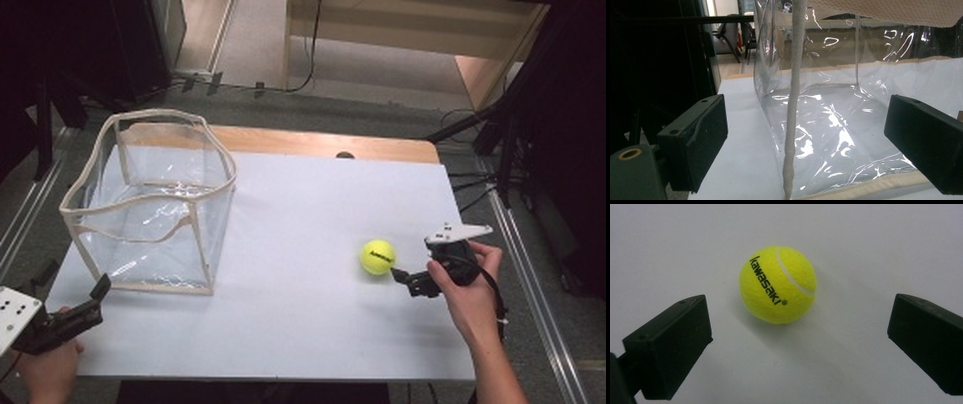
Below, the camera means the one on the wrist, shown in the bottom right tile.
[request] Do you know how wide the ball located at <777, 283> is? Use a full sentence.
[reply] The real-world width of the ball located at <777, 283> is close to 60 millimetres.
[request] Estimate how far from the lens the ball located at <777, 283> is. Use a full sentence.
[reply] From the lens, the ball located at <777, 283> is about 126 millimetres away.
